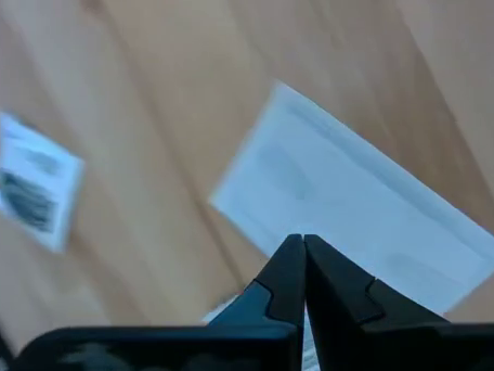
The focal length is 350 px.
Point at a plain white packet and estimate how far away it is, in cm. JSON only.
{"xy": [360, 215], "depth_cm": 11.7}
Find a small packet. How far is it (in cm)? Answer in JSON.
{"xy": [33, 180], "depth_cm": 17.3}
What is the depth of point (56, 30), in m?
0.15
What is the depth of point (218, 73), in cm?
12.4
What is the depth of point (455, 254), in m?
0.11
